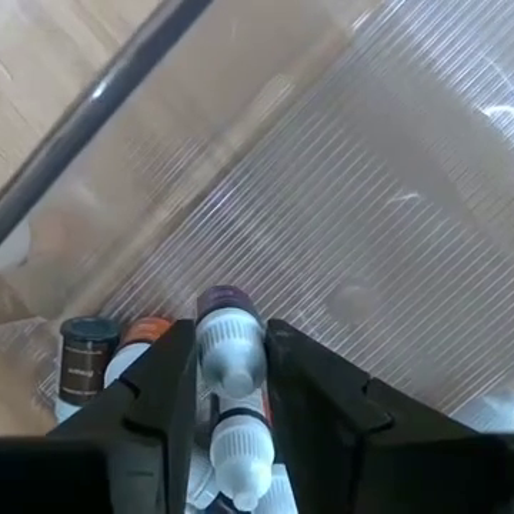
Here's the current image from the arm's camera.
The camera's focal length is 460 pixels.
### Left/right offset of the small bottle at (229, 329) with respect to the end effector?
Left: 2 mm.

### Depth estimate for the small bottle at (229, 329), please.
103 mm.

